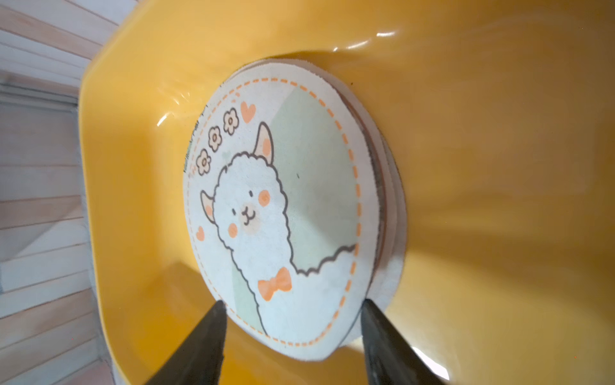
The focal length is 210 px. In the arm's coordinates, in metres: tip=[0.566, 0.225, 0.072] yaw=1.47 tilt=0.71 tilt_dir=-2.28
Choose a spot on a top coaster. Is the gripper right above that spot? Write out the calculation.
Top coaster: pixel (282, 198)
Spot straight below the gripper: (326, 287)
Gap right in the picture ≈ -0.030 m
Gap up in the picture ≈ 0.043 m
Picture right, in the arm's axes = (cos(yaw), sin(yaw)) = (cos(1.47), sin(1.47)) = (0.101, 0.995)
Picture up, in the arm's axes = (-sin(yaw), cos(yaw)) = (-0.995, 0.101)
Move = gap right × picture right + gap up × picture up = -0.030 × (0.101, 0.995) + 0.043 × (-0.995, 0.101) = (-0.046, -0.026) m
Target = tip + move = (0.566, 0.225) + (-0.046, -0.026) = (0.520, 0.199) m
Length of the move = √((-0.046)² + (-0.026)²) = 0.053 m
Lined up (within 0.02 m)? 0.053 ≥ 0.02, so no
